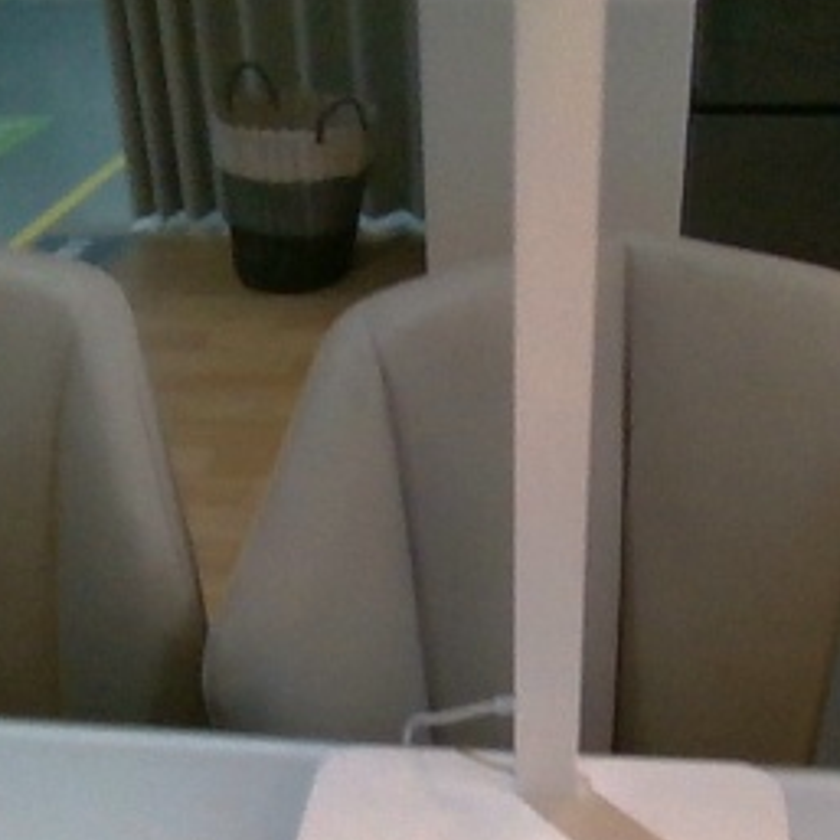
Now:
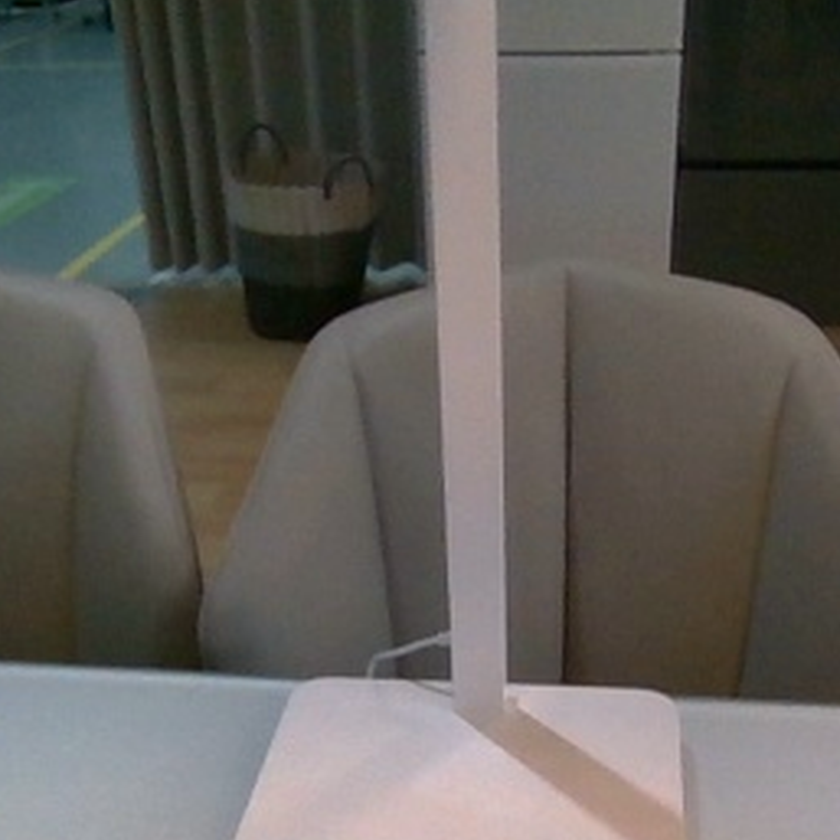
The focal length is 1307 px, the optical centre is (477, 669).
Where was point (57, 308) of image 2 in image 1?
[32, 286]
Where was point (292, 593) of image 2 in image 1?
[310, 625]
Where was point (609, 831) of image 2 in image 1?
out of view
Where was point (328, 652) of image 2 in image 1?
[351, 690]
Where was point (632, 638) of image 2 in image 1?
[694, 669]
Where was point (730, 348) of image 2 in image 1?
[819, 341]
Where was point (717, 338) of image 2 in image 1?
[804, 330]
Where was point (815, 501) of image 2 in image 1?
out of view
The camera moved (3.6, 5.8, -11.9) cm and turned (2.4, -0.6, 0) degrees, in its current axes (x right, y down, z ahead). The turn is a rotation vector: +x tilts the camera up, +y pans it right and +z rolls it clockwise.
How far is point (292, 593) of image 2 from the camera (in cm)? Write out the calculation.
Same point in image 1: (310, 625)
Lens distortion: small
Without the rotation = (310, 625) rotated by (-2.4, 0.6, 0) degrees = (324, 680)
Parallax in y = 680 - 593 = 87 px
Pixels from centre = 680 - 669 = 11 px
Depth = (focal length × move down - pixels from centre × move ahead) / parallax = (1307 × 5.8 - 11 × (-11.9)) / 87 = (7580.6 - (-130.9)) / 87 = 7711.5 / 87 = 88.6 cm
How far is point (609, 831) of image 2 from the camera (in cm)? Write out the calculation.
Same point in image 1: out of view, so can't triangulate
Estimated depth ≈ 65.0 cm
